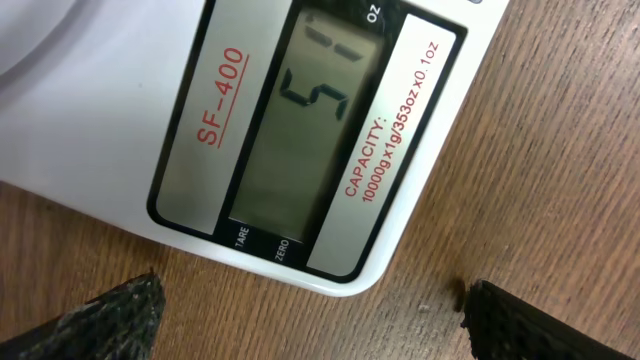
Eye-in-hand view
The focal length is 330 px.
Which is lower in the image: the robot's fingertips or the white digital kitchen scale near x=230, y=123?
the robot's fingertips

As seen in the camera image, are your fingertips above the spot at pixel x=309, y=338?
yes

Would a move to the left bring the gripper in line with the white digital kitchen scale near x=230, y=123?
yes

